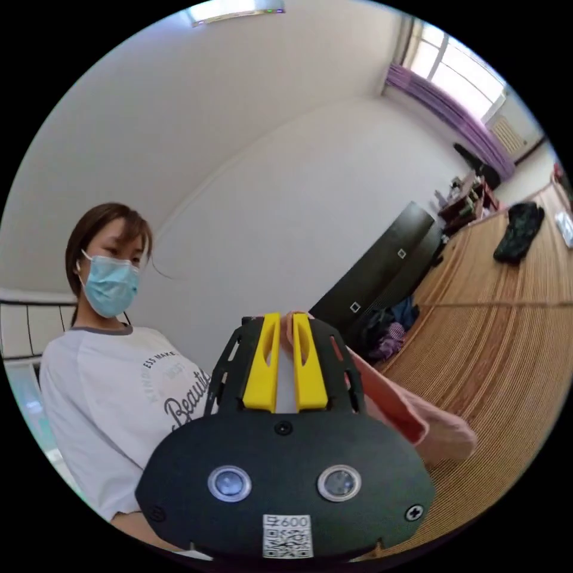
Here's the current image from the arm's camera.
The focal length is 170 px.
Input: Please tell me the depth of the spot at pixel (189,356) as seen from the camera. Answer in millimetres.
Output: around 1370 millimetres
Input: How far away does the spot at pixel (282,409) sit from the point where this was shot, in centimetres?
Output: around 126.7 centimetres
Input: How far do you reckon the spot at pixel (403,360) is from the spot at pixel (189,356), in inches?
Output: around 64.9 inches
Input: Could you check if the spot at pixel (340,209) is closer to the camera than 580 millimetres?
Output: nope
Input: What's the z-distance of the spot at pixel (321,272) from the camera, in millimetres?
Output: around 1270 millimetres
